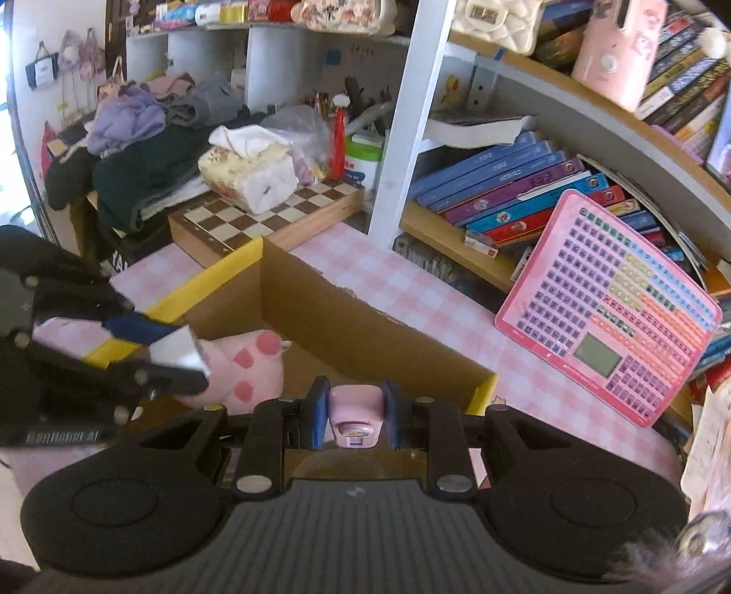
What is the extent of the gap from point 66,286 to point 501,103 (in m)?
0.696

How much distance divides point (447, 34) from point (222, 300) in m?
0.396

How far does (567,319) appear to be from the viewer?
387 mm

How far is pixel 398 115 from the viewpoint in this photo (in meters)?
0.394

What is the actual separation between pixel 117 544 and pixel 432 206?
0.564m

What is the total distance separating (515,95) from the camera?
1.640 feet

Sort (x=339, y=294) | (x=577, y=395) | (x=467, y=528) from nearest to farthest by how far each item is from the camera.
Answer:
1. (x=467, y=528)
2. (x=339, y=294)
3. (x=577, y=395)

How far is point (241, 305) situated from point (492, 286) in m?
0.385

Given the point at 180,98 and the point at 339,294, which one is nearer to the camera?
the point at 339,294

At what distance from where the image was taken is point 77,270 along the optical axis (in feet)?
0.465

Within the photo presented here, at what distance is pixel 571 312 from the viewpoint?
1.254 ft

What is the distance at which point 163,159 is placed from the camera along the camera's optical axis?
0.458m

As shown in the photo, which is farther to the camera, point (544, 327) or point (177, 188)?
point (177, 188)

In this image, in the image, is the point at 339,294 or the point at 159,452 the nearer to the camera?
the point at 159,452

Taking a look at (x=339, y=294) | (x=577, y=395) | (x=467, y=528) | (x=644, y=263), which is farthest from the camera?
(x=577, y=395)

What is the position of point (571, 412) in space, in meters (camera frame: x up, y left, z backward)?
(-0.141, -0.282, -0.358)

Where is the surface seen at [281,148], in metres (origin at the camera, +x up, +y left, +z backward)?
(0.216, 0.099, -0.432)

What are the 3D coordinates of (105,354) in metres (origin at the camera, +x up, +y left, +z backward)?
(-0.036, 0.177, -0.196)

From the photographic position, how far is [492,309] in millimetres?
494

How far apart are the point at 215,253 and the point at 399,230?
0.931 feet

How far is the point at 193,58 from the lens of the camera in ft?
2.400

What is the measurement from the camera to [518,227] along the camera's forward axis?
1.506 ft

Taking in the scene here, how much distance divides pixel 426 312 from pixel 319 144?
33.0cm
